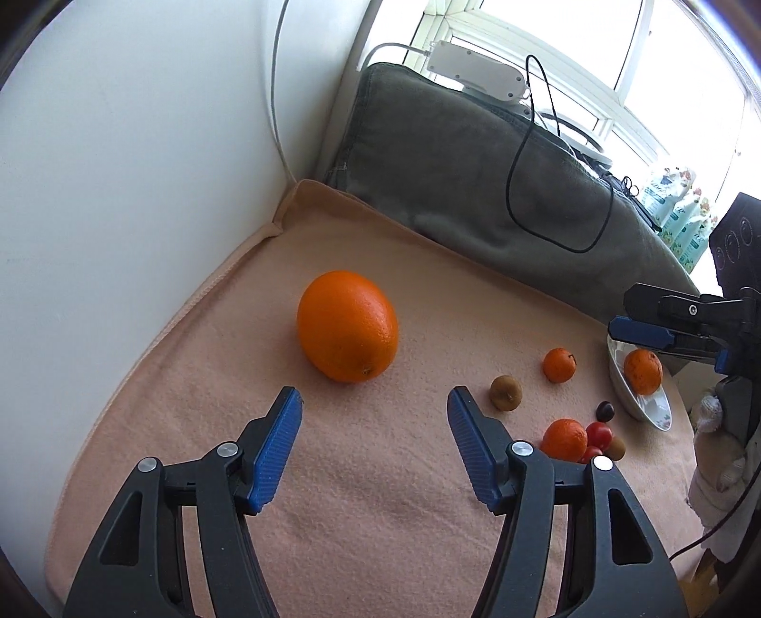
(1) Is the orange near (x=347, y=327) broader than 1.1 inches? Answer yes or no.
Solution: yes
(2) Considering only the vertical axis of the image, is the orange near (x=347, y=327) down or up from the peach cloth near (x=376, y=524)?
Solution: up
